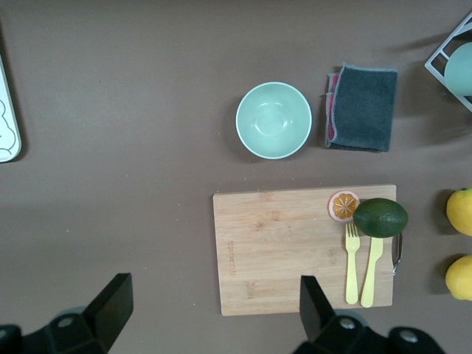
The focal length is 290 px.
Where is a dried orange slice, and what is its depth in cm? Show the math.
Position in the image: (343, 203)
Endpoints: (336, 220), (348, 191)
Size in pixels = √((348 − 336)² + (220 − 191)²) = 31 px
Actual size ≈ 5.6 cm
Distance from the camera = focal length × actual size / size in pixels = 290 × 5.6 / 31 = 52.4 cm
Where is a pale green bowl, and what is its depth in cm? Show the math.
Position in the image: (274, 113)
Endpoints: (273, 82), (273, 158)
Size in pixels = 158 − 82 = 76 px
Actual size ≈ 12.0 cm
Distance from the camera = focal length × actual size / size in pixels = 290 × 12.0 / 76 = 45.8 cm
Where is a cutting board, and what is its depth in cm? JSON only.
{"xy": [277, 236], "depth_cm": 51.8}
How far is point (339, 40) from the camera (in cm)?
48.1
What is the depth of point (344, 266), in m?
0.528
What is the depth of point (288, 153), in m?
0.453
